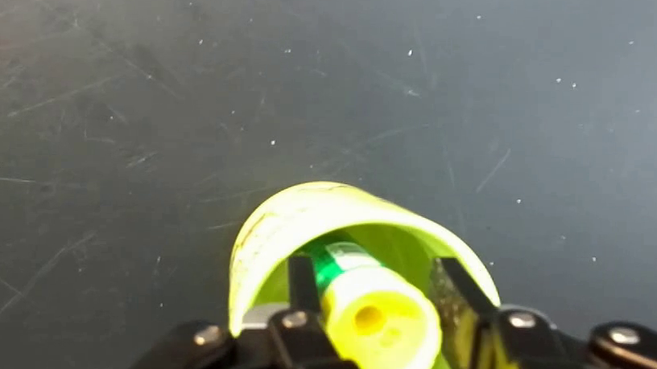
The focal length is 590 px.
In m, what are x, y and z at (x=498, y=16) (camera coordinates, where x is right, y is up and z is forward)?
(0.074, 0.074, 0.276)

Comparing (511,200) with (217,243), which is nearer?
(217,243)

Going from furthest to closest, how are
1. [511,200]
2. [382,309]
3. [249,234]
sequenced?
[511,200], [249,234], [382,309]

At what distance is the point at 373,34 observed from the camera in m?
0.27

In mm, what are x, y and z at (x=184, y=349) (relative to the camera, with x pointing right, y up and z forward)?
(-28, -32, 110)

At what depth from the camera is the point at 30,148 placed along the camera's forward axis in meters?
0.25

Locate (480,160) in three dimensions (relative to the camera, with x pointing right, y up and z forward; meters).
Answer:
(0.069, 0.011, 0.283)

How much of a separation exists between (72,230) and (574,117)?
0.23 meters

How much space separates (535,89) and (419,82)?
54mm

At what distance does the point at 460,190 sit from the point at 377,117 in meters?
0.05

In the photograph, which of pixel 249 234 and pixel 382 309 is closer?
pixel 382 309

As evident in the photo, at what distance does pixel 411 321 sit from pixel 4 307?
0.19m

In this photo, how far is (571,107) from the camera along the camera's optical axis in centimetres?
28.8

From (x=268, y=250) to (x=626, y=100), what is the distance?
0.652ft

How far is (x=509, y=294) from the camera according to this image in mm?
294

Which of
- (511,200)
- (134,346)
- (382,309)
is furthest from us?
(511,200)

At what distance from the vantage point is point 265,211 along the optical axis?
0.25 m

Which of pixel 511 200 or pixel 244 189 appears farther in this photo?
pixel 511 200

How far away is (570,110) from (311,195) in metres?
0.13

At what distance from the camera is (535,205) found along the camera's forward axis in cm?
29.1

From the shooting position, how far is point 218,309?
0.27 m

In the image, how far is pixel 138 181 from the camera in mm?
257

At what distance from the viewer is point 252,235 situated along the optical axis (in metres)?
0.23
